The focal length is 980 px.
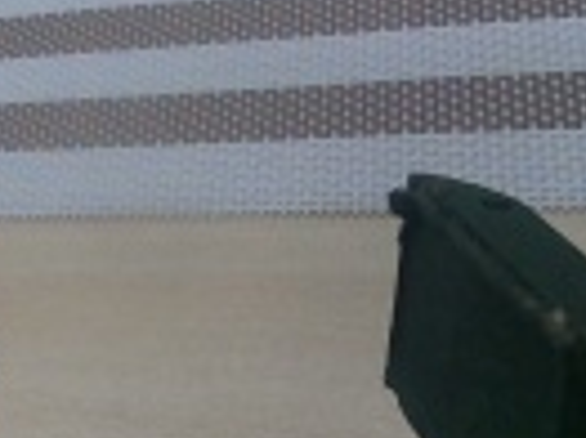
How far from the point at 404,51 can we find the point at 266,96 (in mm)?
26

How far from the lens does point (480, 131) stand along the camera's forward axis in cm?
17.0

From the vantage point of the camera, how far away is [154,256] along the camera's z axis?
16.6 centimetres

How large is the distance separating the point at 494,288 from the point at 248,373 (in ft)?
0.25

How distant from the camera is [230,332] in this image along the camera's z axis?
0.16m

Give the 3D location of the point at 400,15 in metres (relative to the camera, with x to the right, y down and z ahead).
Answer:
(0.019, -0.037, 0.184)

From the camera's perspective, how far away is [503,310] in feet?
0.27

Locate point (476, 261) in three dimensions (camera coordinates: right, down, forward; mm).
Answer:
(15, 3, 87)

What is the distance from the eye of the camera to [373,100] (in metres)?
0.18

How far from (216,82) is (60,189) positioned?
35 millimetres

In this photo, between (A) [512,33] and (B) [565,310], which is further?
(A) [512,33]

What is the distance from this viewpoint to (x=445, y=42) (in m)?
0.18

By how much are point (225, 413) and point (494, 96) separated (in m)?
0.07

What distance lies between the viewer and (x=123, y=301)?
6.42 inches

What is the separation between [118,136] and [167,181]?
1.5 cm

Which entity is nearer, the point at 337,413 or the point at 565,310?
the point at 565,310

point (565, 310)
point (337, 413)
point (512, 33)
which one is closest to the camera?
point (565, 310)

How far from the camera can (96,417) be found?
154mm

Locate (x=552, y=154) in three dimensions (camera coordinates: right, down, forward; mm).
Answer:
(40, -11, 166)

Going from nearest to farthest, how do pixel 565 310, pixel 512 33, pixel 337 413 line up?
pixel 565 310, pixel 337 413, pixel 512 33

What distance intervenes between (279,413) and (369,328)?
1.9 centimetres

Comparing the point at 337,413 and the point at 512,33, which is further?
the point at 512,33

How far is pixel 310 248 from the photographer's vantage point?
0.16m
